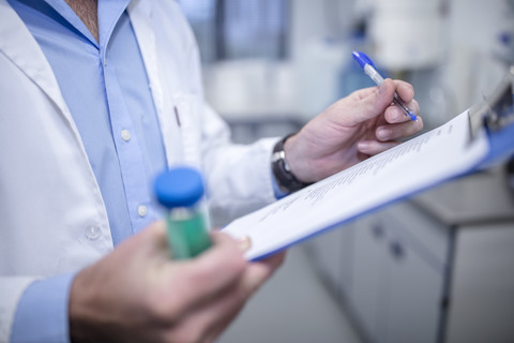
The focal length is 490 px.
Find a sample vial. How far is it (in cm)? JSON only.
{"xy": [184, 211], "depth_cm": 33.3}
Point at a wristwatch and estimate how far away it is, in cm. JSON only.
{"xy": [284, 169], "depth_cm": 65.5}
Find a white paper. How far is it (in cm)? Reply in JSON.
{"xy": [363, 187], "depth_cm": 41.1}
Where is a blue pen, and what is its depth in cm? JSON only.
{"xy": [379, 80], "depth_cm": 54.0}
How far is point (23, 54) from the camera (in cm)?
50.3
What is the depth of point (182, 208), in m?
0.332
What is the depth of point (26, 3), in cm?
52.8
